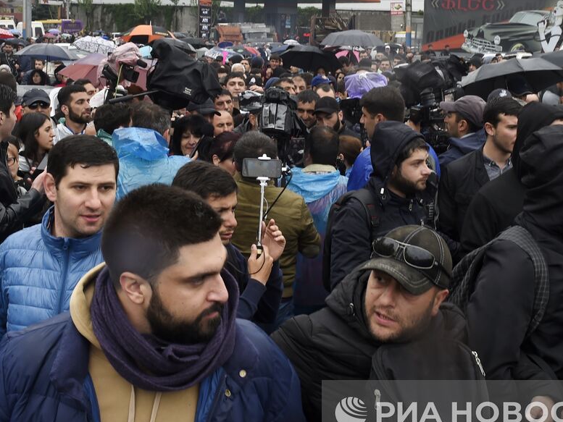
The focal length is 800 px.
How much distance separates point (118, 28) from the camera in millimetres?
78072

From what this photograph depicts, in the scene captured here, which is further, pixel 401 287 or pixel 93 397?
pixel 401 287

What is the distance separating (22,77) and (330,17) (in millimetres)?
15745

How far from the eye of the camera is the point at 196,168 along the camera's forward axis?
13.3 ft

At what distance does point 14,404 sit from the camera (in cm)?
219

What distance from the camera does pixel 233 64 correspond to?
14.9 m

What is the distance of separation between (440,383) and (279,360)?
572 millimetres

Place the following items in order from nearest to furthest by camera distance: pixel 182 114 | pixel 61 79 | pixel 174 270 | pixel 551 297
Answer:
pixel 174 270 < pixel 551 297 < pixel 182 114 < pixel 61 79

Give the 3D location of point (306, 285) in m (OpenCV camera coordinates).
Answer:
(0.17, 0.50, 5.35)

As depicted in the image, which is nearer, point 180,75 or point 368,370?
point 368,370

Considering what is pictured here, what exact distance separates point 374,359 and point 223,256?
2.32 feet

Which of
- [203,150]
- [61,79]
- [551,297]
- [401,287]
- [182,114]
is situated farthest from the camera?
[61,79]

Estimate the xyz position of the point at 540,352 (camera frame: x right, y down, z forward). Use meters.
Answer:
(1.02, 0.55, 3.11)

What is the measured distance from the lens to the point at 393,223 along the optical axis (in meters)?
4.40

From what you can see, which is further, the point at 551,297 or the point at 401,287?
the point at 551,297

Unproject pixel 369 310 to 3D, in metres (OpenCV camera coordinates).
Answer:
(0.29, 0.33, 2.66)

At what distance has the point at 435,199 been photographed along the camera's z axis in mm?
4857

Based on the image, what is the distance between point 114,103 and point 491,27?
22.7 meters

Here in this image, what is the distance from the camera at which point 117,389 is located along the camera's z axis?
219 centimetres

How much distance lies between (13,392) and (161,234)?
1.90 ft

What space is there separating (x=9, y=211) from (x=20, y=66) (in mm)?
19209

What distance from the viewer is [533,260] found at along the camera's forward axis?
2.98 m

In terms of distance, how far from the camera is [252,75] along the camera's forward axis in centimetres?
1818
